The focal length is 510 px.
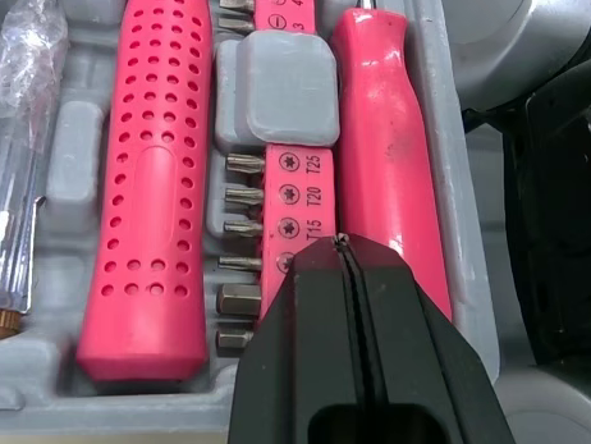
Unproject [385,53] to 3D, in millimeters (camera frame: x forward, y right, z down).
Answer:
(121, 22, -41)

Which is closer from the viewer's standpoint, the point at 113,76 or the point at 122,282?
the point at 122,282

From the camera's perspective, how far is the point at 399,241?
0.10m

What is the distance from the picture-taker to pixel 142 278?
9.2 cm

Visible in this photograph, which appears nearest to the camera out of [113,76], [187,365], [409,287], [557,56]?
[409,287]

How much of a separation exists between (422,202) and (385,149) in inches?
0.57

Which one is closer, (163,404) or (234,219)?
(163,404)

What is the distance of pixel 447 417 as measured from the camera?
0.06 metres

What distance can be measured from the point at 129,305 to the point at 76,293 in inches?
0.61

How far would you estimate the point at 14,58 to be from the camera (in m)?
0.10

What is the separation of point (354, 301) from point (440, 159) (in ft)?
0.18

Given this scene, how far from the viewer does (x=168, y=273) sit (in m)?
0.10

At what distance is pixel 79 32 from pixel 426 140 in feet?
0.27

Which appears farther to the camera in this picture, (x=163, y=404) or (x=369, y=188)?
(x=369, y=188)

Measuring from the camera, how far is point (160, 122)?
103mm

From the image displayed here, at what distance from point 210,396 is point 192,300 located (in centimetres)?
1.8

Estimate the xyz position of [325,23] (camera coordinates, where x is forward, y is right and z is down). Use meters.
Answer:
(0.132, 0.008, -0.053)

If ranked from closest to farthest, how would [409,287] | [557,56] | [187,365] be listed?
[409,287] < [187,365] < [557,56]

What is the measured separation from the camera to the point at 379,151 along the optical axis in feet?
0.37

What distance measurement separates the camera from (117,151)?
9.9 cm

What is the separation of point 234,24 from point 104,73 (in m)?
0.03

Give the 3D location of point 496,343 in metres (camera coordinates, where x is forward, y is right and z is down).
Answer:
(0.102, 0.041, 0.024)

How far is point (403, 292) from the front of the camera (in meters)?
0.07
